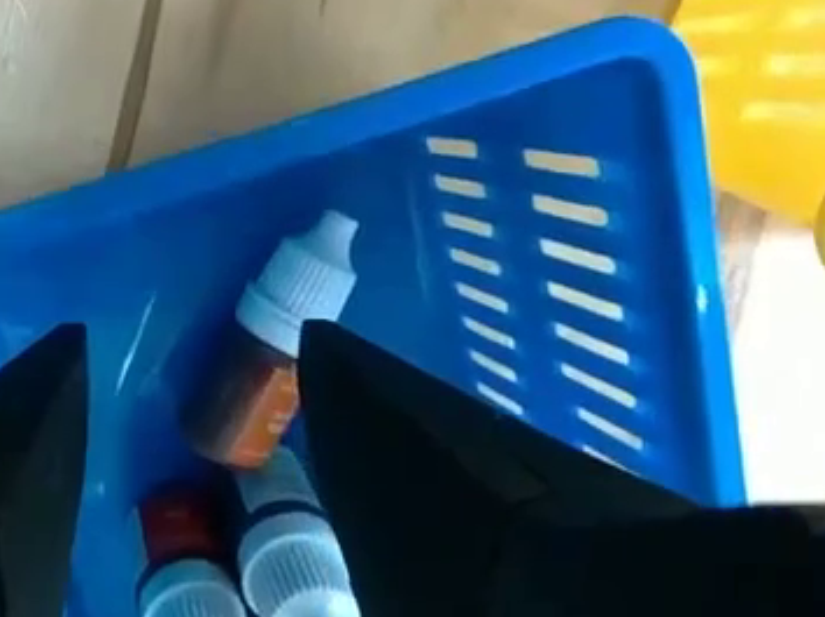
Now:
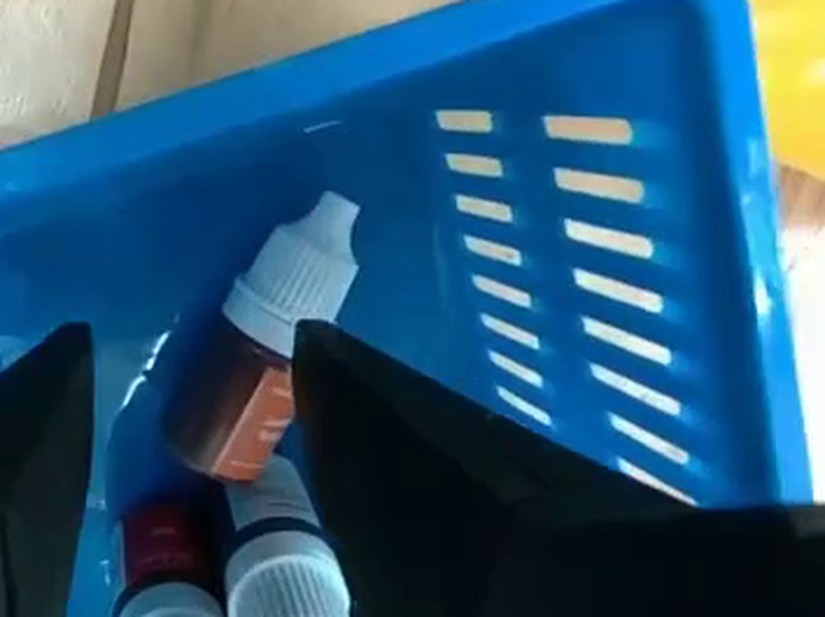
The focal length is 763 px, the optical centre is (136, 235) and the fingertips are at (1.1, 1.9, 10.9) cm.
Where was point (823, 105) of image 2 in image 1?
[755, 140]
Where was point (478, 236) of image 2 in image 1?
[462, 248]
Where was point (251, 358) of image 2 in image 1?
[260, 357]
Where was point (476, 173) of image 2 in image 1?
[462, 194]
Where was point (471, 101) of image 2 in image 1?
[460, 134]
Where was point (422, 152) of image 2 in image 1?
[415, 174]
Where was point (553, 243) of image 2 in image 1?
[528, 257]
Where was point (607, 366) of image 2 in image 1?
[574, 365]
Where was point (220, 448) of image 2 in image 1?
[232, 438]
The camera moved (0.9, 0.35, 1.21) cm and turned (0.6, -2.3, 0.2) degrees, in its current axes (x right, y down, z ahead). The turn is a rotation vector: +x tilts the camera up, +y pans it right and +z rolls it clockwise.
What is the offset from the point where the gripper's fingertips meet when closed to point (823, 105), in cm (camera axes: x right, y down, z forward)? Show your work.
Match in image 1: (755, 140)
Lens distortion: small
Corrected for the turn = (755, 140) rotated by (-0.6, 2.3, -0.2) degrees = (806, 143)
Shift in y = 143 - 105 = 38 px
Pixels from centre = 143 - 235 = -92 px
Depth = (focal length · move down - pixels from centre · move ahead) / shift = (763 · 0.35 - (-92) · 1.21) / 38 = (267.05 - (-111.32)) / 38 = 378.37 / 38 = 10.0 cm
Right of the camera = (x - centre x) · depth / focal length = (823 - 136) · 10.0 / 763 = 9.0 cm
Down from the camera = (y - centre y) · depth / focal length = (105 - 235) · 10.0 / 763 = -1.7 cm
From the fingertips = (right, down, depth) - fingertips = (9.0, -1.7, 10.0) - (1.1, 1.9, 10.9) = (7.9, -3.6, -0.9) cm
Between the fingers? no
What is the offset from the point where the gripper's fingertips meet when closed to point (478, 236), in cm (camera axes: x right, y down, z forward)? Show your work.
Match in image 1: (462, 248)
Lens distortion: small
Corrected for the turn = (462, 248) rotated by (-0.6, 2.3, -0.2) degrees = (499, 255)
Shift in x = 499 - 478 = 21 px
Pixels from centre = 499 - 136 = 363 px
Depth = (focal length · move right - pixels from centre · move ahead) / shift = (763 · 0.9 - 363 · 1.21) / 21 = (686.7 - 439.23) / 21 = 247.47 / 21 = 11.8 cm
Right of the camera = (x - centre x) · depth / focal length = (478 - 136) · 11.8 / 763 = 5.3 cm
Down from the camera = (y - centre y) · depth / focal length = (236 - 235) · 11.8 / 763 = 0.0 cm
From the fingertips = (right, down, depth) - fingertips = (5.3, 0.0, 11.8) - (1.1, 1.9, 10.9) = (4.2, -1.9, 0.9) cm
Between the fingers? maybe
